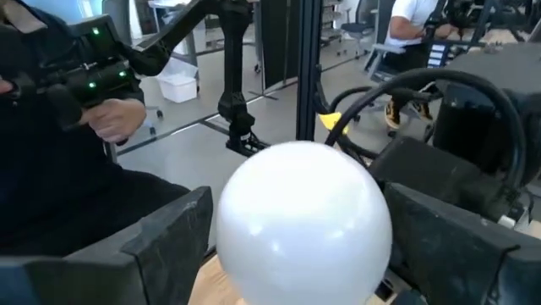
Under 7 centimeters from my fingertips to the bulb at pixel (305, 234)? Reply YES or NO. YES
